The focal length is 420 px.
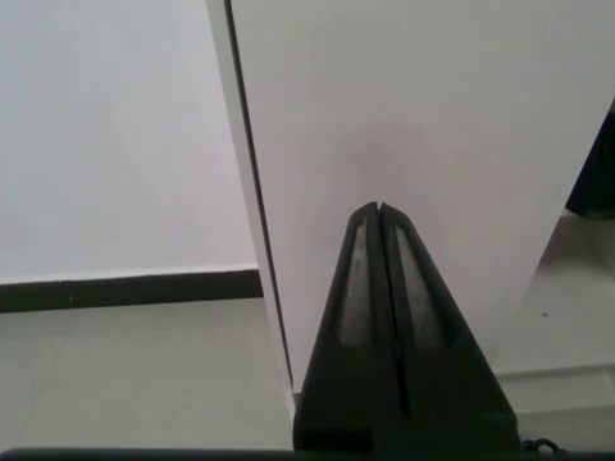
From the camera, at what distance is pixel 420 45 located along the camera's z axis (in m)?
0.222

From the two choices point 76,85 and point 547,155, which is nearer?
point 547,155

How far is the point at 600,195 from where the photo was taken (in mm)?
388

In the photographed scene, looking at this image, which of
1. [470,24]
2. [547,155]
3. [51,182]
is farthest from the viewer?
[51,182]

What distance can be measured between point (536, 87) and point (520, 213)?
0.339 feet

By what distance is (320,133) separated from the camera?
0.254 meters

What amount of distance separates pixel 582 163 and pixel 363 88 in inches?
6.73

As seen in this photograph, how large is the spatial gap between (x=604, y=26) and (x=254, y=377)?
60.3cm

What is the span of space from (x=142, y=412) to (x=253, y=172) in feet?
1.681

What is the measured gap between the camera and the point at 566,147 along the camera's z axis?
270 millimetres

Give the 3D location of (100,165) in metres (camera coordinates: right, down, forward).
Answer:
(-0.274, -0.086, 0.584)

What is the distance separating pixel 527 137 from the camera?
264mm

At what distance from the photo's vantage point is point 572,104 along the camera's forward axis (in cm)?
24.9

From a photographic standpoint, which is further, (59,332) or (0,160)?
(59,332)

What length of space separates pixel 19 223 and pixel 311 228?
544 millimetres

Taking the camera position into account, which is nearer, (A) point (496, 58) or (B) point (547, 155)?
(A) point (496, 58)

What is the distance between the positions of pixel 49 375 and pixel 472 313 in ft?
2.120

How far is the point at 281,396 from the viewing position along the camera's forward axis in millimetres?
625

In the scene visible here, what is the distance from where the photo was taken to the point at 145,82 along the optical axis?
50.8cm

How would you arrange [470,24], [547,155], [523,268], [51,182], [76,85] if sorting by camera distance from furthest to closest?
1. [51,182]
2. [76,85]
3. [523,268]
4. [547,155]
5. [470,24]

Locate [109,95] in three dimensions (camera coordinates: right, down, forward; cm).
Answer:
(-23.3, -16.0, 51.8)

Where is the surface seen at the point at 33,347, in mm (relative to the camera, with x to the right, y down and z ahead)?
(-443, 191, 716)

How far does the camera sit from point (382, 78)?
0.767ft
